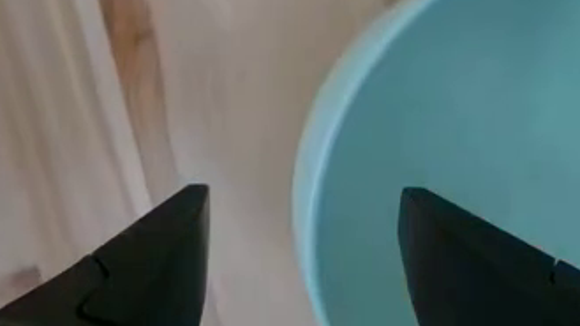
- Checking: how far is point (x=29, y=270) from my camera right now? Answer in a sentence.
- I'd estimate 201 millimetres.
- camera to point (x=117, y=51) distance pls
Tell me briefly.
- Depth: 190 millimetres.
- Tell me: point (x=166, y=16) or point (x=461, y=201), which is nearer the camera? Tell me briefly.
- Should be point (x=166, y=16).
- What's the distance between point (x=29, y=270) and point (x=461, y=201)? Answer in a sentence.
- They're about 168 millimetres apart.
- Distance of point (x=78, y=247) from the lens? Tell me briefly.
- Depth: 204 millimetres.
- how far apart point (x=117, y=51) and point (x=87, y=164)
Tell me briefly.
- About 41 millimetres, straight-line.
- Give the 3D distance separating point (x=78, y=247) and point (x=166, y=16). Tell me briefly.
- Approximately 88 millimetres.
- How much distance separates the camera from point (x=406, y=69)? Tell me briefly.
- Estimated at 212 millimetres.
